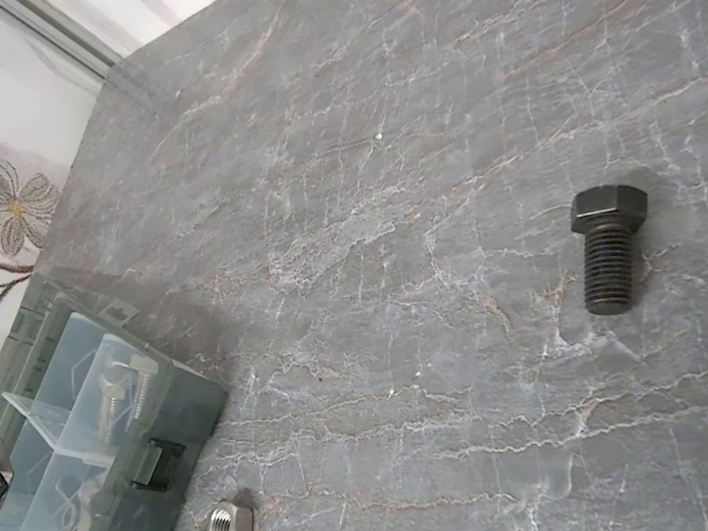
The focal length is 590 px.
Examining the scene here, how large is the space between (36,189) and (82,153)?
0.079 metres

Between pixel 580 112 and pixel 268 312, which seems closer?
pixel 580 112

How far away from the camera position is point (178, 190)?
0.503 meters

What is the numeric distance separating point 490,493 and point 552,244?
9.7 centimetres

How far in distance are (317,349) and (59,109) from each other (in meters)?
0.608

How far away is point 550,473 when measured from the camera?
0.688 ft

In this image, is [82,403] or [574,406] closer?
[574,406]

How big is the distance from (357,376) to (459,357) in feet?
0.186

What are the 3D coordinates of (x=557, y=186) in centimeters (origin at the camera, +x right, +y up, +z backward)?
(8.5, 2.9, -25.8)

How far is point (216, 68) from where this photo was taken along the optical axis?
54.2 centimetres

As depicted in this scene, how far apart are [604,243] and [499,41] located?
141mm

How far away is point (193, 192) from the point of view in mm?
482

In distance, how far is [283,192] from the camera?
0.394 metres

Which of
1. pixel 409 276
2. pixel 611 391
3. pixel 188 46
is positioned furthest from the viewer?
pixel 188 46

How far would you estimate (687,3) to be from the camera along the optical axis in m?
0.253

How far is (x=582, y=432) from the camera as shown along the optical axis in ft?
0.684

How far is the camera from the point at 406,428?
0.258 meters

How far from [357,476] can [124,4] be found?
0.620 meters

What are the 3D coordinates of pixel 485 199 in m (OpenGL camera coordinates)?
(0.060, 0.027, -0.281)

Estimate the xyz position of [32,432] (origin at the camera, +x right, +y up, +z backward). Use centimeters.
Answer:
(-21.9, -10.8, -39.3)

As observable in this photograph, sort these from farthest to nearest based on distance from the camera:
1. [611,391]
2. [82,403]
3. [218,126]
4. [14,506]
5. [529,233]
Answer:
[218,126] → [14,506] → [82,403] → [529,233] → [611,391]

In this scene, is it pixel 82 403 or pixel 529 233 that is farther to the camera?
pixel 82 403

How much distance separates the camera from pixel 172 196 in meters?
0.505
